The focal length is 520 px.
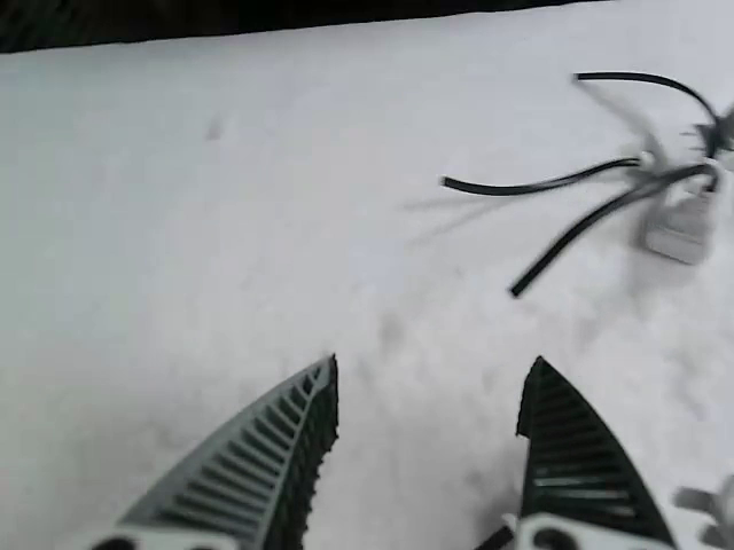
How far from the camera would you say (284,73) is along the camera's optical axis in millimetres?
391

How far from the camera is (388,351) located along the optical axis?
0.256 m

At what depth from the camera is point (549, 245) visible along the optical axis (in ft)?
0.908

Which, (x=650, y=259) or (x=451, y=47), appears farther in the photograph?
(x=451, y=47)

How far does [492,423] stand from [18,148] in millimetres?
383

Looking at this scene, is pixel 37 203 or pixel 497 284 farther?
pixel 37 203

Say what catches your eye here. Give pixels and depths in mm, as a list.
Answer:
- worktop (229, 205): 325 mm

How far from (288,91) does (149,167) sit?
0.369 feet

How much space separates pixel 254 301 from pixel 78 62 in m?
0.305

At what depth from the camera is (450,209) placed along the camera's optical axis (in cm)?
30.0

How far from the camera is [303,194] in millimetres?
322

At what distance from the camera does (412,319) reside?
0.264 m

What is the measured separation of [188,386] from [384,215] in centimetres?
14.2

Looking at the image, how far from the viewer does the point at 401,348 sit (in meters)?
0.256

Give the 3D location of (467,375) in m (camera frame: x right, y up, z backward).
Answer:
(0.046, -0.046, -0.244)

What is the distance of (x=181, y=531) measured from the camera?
0.245 feet

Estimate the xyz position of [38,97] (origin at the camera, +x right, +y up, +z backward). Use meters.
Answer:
(-0.264, 0.143, -0.414)

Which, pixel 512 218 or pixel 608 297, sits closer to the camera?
pixel 608 297
